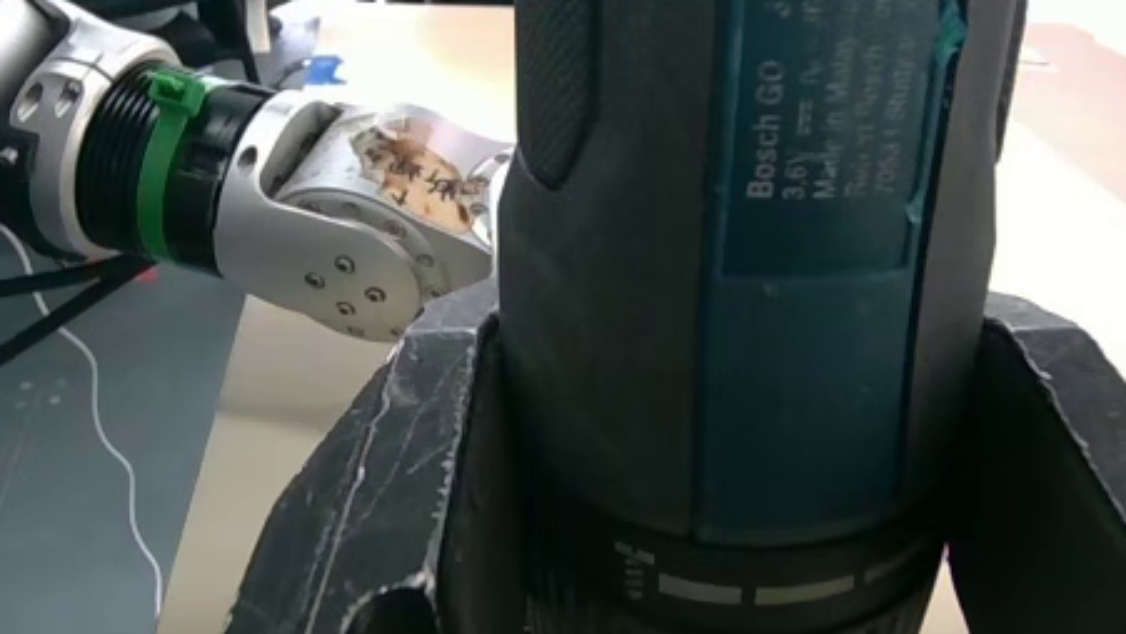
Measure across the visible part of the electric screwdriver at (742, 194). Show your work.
Real size ~ 3.3 cm
Edges: (508, 190), (992, 200)
Size in the image = sqrt((992 - 508)**2 + (200 - 190)**2) = 484 px
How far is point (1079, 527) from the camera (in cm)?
6.2
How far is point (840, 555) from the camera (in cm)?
7.2
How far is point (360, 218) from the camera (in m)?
0.270
